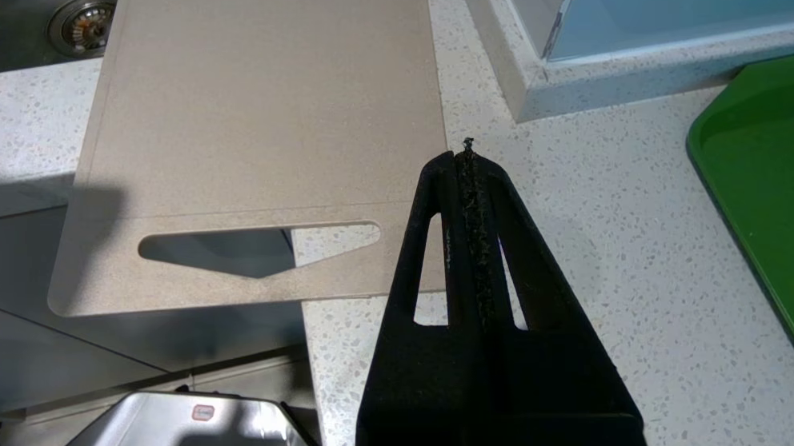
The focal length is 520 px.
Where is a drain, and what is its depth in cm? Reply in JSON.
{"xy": [82, 19], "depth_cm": 71.9}
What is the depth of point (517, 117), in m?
0.378
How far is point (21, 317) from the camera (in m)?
0.557
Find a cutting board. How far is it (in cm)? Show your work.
Pixel: (267, 119)
Endpoints: (92, 110), (440, 105)
Size in the image = √((440 - 92)² + (110 - 105)²) = 348 px
True size ≈ 25.5 cm
Distance = focal length × true size / size in the image = 520 × 25.5 / 348 = 38.1 cm
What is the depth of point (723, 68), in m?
0.387
